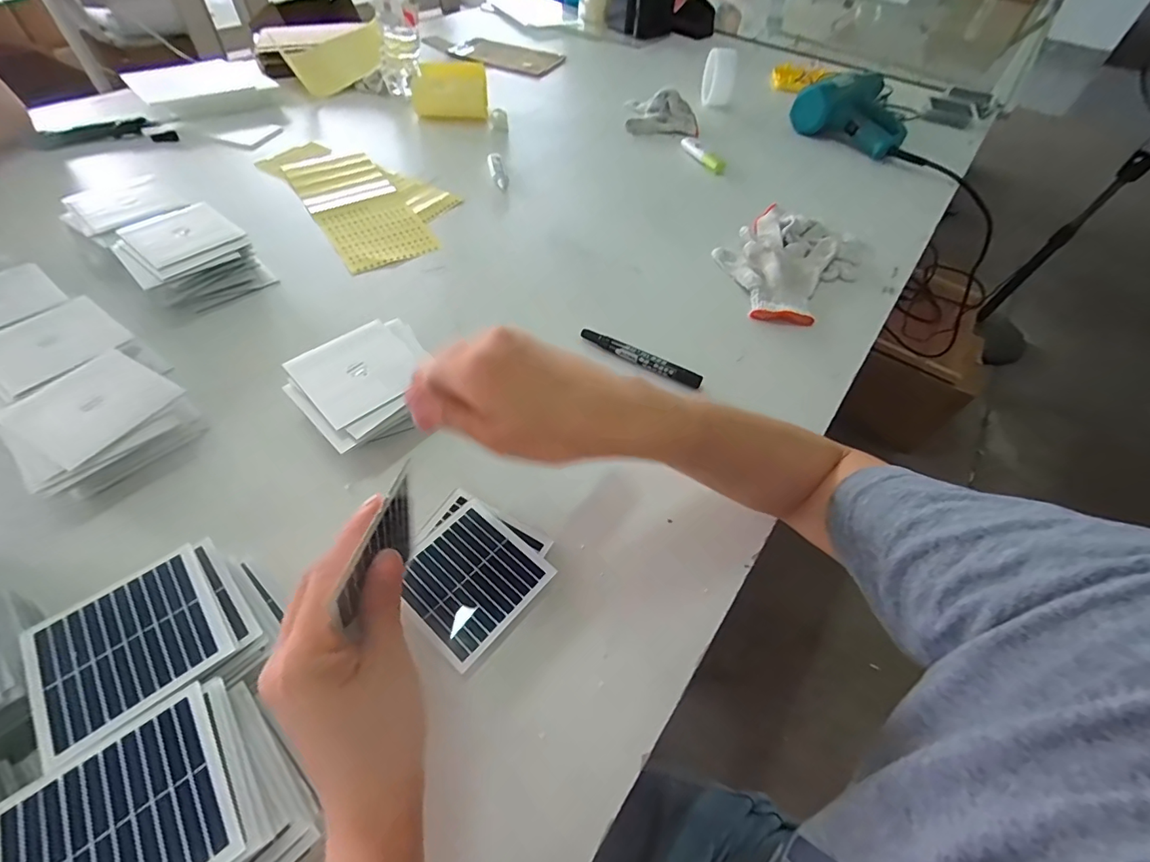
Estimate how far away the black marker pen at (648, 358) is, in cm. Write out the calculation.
Edges: (581, 333), (701, 384)
Physical size across the line of sight ≈ 13.2 cm
Apparent size = √((701 − 581)² + (384 − 333)²) = 130 px
Focal length ≈ 480 px
Distance = focal length × physical size ÷ apparent size = 480 × 13.2 ÷ 130 = 48.7 cm
